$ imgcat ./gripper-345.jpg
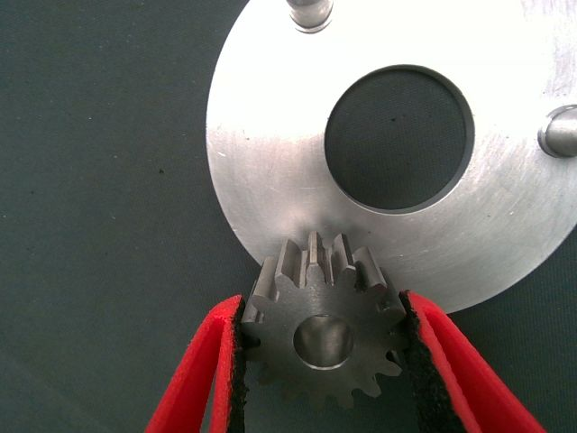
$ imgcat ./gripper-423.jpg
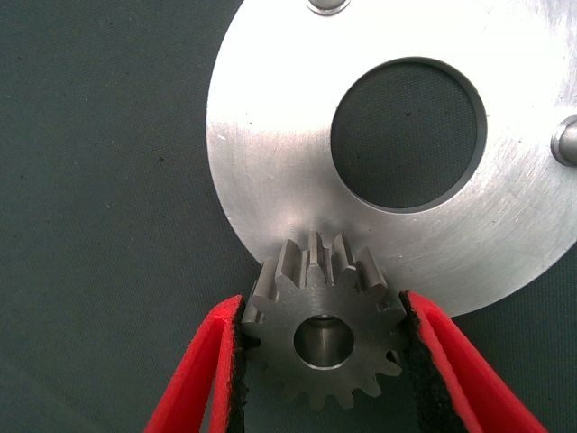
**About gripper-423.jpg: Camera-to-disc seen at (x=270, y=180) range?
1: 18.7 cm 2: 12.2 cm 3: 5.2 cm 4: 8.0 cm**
2: 12.2 cm

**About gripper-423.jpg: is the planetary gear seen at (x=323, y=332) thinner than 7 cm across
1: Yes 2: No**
1: Yes

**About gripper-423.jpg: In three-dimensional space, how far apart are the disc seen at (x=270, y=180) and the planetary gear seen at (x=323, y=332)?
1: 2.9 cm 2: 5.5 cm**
2: 5.5 cm

